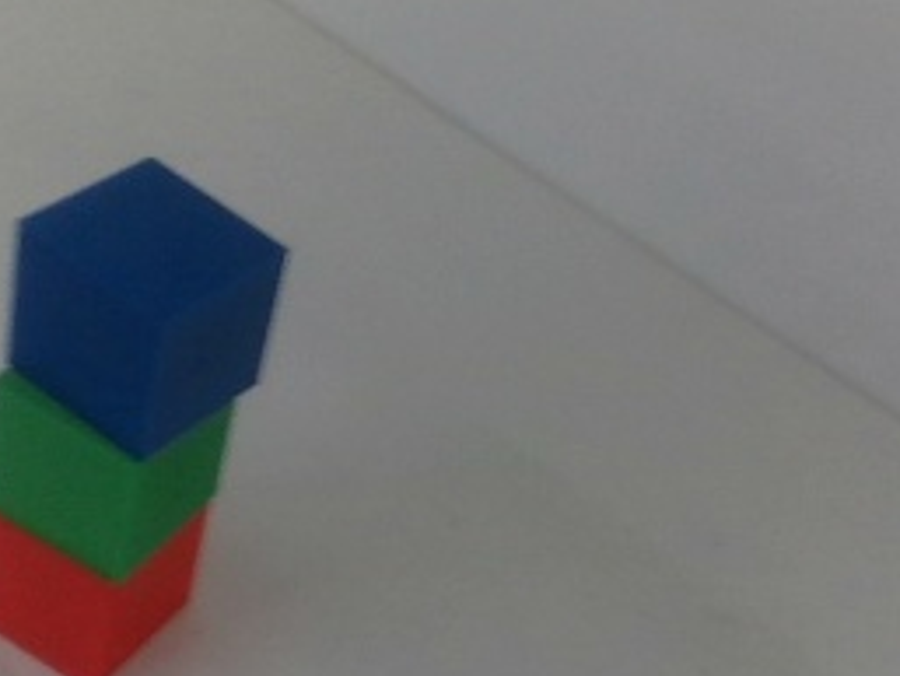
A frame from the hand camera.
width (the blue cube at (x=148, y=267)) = 2.9 inches
